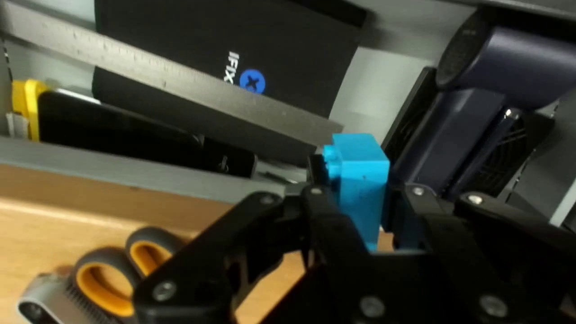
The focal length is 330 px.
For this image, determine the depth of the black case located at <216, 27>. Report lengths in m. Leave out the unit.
0.27
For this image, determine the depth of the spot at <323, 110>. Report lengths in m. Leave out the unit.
0.29
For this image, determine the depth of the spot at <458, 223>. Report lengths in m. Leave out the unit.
0.10
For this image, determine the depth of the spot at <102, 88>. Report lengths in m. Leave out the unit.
0.30
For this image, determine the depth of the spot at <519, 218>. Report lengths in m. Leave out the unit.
0.11
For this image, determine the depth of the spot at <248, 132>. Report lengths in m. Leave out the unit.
0.31
